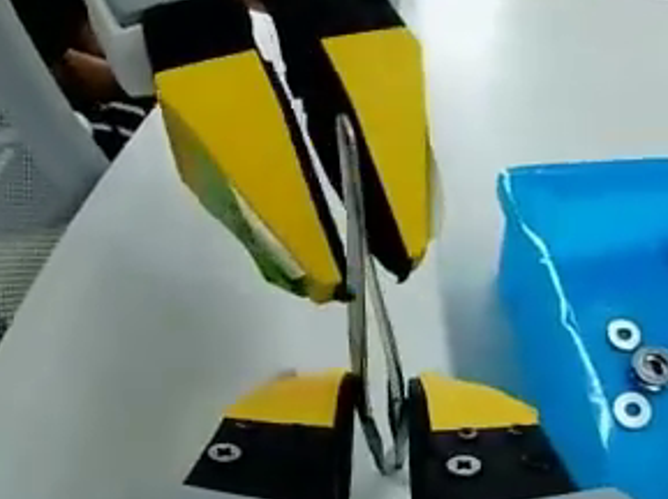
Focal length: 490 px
1. When you look at this picture and think about how far things are from the camera, which would you say is nearer, the point at (98, 165) or the point at (493, 483)?
The point at (493, 483).
2. Work out how far the point at (498, 483) is from the point at (505, 91).
13.9 inches.
3. Estimate the camera's range to the point at (65, 338).
8.1 inches.
4. From the camera, how far is the point at (505, 91)?
14.2 inches.
5. How much further away from here is the point at (95, 322) than the point at (498, 483)?
5.6 inches.
6. Does the point at (625, 324) lie beyond 20 inches of the camera? True or false?
False.
